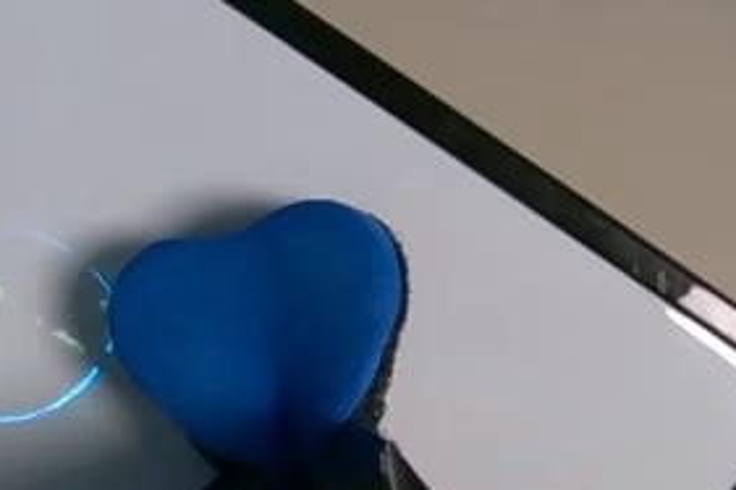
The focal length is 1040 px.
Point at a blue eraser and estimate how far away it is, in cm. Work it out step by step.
Position in the image: (255, 334)
Endpoints: (138, 384), (405, 309)
Apparent size = √((405 − 138)² + (384 − 309)²) = 277 px
Real size ≈ 3.7 cm
Depth = focal length × real size / apparent size = 1040 × 3.7 / 277 = 13.9 cm
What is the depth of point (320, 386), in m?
0.130
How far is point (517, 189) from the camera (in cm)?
16.9
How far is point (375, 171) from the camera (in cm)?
16.6
